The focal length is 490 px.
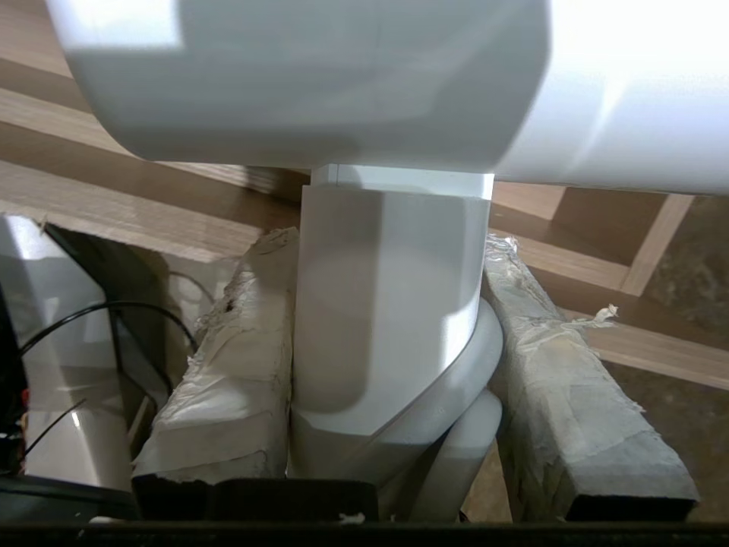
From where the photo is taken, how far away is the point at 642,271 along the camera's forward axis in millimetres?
349

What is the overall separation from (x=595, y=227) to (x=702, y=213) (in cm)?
13.1

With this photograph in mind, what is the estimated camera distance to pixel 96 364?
1.602 ft

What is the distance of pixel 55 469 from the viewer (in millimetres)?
513

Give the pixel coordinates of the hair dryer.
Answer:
(390, 304)

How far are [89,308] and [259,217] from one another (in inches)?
12.40

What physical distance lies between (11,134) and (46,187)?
0.207 feet

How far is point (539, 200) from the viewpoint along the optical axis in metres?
0.444

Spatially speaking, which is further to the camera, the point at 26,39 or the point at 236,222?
the point at 26,39

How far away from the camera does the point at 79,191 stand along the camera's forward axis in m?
0.214

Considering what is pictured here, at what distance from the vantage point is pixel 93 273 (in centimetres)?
46.0

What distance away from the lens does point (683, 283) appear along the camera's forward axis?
0.447 meters

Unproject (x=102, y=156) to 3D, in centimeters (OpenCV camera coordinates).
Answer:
(-14.2, -6.4, 26.0)

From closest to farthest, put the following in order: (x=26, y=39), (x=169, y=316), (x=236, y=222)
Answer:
1. (x=236, y=222)
2. (x=26, y=39)
3. (x=169, y=316)

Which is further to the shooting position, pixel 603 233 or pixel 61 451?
pixel 61 451

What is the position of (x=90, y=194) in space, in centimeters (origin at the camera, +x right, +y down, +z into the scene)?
(-12.3, -3.6, 21.5)

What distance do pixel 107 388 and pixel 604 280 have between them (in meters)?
0.481

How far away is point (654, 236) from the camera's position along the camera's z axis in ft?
1.122
